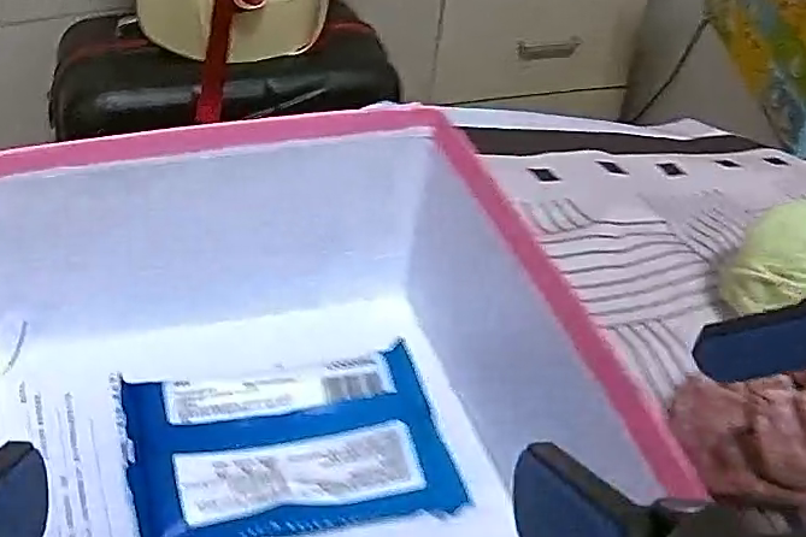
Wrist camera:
1. To widen the gap between the blue wipes pack and the green soft ball by nudging only the green soft ball, which side of the green soft ball do you touch, right or left, in the camera's view?
Left
2. From the camera's angle, does the green soft ball head right if it's pushed at the blue wipes pack?
No
3. Ranking the objects by how close they appear to the image's bottom edge, closest first, does the blue wipes pack rank above the green soft ball?
Yes
4. Which half of a mirrored copy of this photo contains the part of the black suitcase at (221,83), right or left?
Right
